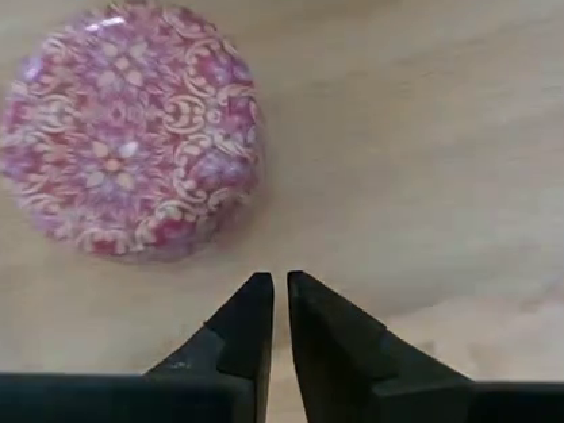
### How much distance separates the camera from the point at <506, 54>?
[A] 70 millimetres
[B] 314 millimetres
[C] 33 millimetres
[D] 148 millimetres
[B] 314 millimetres

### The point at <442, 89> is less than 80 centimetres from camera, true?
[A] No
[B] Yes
[B] Yes

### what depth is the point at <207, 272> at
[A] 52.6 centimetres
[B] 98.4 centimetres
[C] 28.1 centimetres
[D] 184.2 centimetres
[C] 28.1 centimetres

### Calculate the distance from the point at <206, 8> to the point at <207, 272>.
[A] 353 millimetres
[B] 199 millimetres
[B] 199 millimetres

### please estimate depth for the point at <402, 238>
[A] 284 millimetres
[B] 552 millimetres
[A] 284 millimetres

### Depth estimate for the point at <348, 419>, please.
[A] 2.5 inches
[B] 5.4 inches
[A] 2.5 inches

